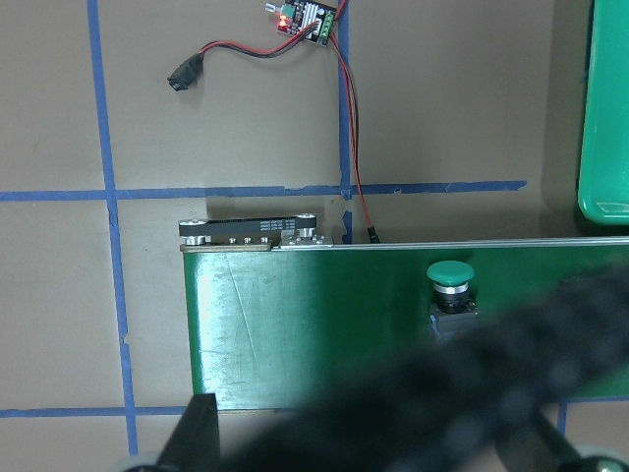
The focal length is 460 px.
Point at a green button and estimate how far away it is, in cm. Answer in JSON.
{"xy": [446, 272], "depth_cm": 39.6}
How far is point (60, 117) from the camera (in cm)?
45.5
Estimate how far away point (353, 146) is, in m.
0.461
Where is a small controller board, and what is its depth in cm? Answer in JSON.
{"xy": [300, 19], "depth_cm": 43.4}
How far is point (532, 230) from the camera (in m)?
0.476
